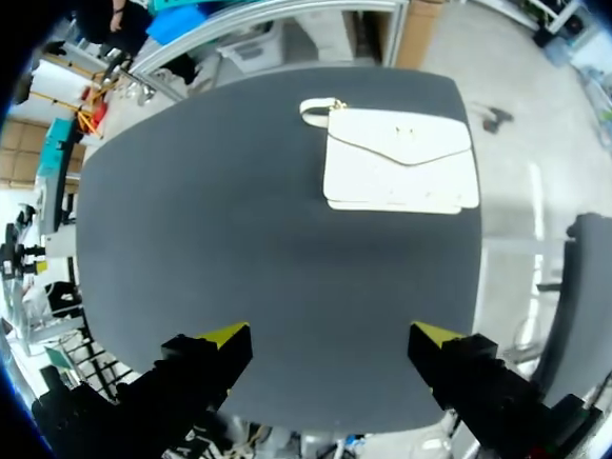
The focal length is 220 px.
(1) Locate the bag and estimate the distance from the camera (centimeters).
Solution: 398,159, 23.6 cm
